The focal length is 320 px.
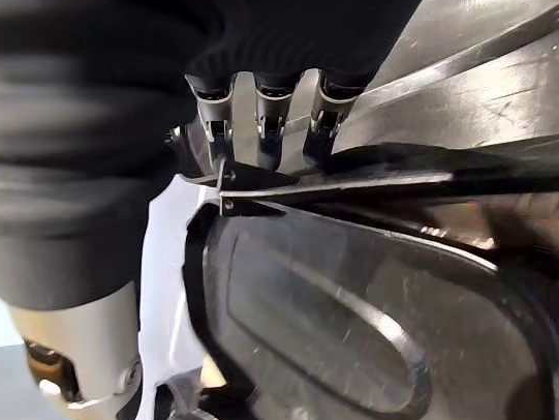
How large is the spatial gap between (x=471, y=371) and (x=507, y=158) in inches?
2.80

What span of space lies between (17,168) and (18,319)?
34 millimetres

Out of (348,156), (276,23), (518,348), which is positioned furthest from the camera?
(348,156)

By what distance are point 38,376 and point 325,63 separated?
99 mm

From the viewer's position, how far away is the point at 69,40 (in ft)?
0.129

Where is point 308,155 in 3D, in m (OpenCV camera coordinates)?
(0.014, -0.027, 0.164)

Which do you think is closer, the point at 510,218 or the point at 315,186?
the point at 510,218

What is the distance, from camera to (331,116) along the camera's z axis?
13.0 cm

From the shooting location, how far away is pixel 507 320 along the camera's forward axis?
106 mm

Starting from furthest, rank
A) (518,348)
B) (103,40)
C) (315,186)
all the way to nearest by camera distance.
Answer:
(315,186) > (518,348) > (103,40)

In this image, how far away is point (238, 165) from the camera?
156 mm

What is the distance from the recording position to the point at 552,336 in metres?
0.096

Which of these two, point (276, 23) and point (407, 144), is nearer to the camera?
point (276, 23)

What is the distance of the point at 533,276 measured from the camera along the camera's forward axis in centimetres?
10.3

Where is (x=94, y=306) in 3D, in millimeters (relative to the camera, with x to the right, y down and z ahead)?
(-37, 20, 62)

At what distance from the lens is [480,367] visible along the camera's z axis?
11.1 cm

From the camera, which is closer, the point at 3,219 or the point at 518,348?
the point at 3,219

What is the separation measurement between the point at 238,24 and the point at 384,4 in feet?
0.095

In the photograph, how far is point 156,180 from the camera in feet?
0.202

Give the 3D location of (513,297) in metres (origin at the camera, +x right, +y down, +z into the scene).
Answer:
(0.071, 0.027, 0.105)

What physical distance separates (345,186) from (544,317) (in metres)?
0.072

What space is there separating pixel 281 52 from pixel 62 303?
7.0 centimetres

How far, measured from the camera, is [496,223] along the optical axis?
0.360ft
